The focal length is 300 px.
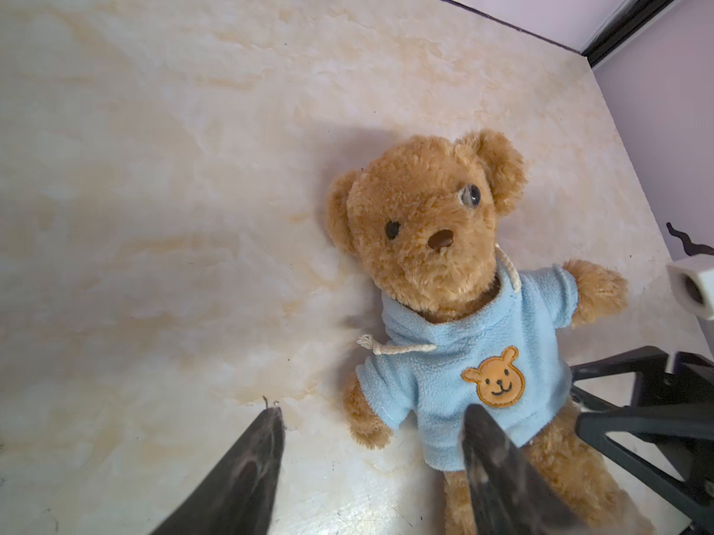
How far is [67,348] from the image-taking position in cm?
18.7

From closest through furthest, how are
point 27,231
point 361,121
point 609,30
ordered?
point 27,231
point 361,121
point 609,30

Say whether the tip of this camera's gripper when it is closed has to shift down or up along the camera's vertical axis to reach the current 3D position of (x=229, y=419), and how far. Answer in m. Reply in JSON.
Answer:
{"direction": "down", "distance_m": 0.047}

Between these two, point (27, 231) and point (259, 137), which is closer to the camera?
point (27, 231)

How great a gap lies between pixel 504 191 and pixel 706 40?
25.54 inches

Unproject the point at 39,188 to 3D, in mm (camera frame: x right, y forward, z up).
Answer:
(-206, 201, 48)

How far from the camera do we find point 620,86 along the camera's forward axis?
59.2cm

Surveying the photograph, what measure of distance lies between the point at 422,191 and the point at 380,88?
21.1cm

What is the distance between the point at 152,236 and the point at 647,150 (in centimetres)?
83.0

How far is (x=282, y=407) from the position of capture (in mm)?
220

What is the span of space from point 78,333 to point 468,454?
0.226m

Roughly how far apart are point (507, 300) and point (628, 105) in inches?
27.31

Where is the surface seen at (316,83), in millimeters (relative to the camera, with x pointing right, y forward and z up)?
(-41, 306, 180)

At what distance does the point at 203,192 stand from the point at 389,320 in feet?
0.564

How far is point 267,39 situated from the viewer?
298 millimetres

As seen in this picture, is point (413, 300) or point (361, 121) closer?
point (413, 300)

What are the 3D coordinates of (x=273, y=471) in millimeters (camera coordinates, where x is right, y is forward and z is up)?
(-25, 95, -58)

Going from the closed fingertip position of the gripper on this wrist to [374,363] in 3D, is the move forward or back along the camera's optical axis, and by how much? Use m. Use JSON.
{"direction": "forward", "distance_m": 0.128}

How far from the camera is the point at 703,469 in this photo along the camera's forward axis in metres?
0.162

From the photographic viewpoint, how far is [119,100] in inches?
9.14

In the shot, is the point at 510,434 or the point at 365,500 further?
the point at 365,500

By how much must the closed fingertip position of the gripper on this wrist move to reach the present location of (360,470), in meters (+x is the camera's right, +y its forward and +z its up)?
(0.000, 0.133, -0.094)

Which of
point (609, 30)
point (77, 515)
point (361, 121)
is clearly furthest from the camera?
point (609, 30)

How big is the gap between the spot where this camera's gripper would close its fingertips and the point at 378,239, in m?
0.129

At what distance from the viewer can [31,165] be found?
0.203m

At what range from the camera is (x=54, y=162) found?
207 millimetres

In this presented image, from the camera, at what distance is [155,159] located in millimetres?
231
